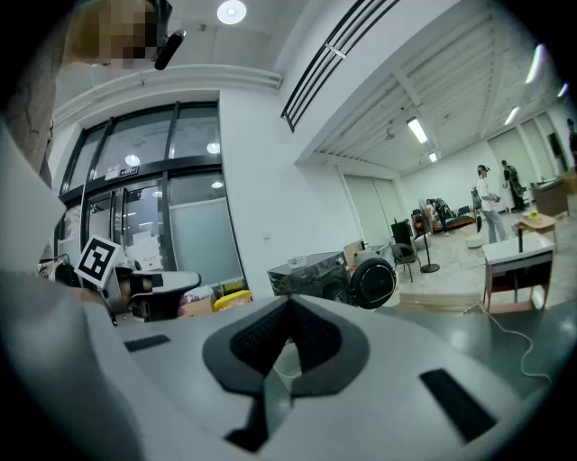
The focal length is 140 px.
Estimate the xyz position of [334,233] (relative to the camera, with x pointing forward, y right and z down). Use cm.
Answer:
(226.2, 78.5, 11.7)

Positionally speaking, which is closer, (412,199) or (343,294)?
(343,294)

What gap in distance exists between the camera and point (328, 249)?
2.14m

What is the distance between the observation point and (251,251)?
1.65 metres

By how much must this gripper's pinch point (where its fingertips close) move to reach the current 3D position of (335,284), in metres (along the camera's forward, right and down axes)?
(0.934, 0.399, 0.421)

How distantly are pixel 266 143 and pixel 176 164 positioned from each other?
148.6 cm

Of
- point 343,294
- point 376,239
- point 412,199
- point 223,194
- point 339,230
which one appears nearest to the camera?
point 343,294

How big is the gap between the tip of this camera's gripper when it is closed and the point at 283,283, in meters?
0.92

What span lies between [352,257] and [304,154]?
1977 mm

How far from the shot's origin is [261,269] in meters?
1.65

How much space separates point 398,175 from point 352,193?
3294 mm

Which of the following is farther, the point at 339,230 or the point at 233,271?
the point at 339,230

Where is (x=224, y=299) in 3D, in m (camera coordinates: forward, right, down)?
(1.115, -0.591, 0.679)

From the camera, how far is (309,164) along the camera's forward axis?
7.824 feet

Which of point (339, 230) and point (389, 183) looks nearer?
point (339, 230)

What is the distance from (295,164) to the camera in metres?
2.23

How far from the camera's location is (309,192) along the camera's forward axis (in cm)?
222.7

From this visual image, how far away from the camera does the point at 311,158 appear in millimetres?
2334

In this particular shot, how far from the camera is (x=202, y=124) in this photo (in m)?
2.01

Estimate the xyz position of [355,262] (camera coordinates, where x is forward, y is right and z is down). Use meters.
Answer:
(2.298, 1.233, 0.654)

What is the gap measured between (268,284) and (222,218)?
113.8cm

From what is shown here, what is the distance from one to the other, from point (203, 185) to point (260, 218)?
1091mm

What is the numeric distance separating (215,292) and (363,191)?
386.3 centimetres

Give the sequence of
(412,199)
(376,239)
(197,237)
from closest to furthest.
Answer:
(197,237)
(376,239)
(412,199)

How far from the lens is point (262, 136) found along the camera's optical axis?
208.3cm

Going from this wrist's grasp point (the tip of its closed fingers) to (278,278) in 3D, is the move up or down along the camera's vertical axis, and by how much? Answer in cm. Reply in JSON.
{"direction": "down", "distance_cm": 36.3}

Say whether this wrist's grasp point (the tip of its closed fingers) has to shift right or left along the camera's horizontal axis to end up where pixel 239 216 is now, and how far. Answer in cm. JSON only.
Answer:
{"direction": "left", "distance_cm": 61.5}
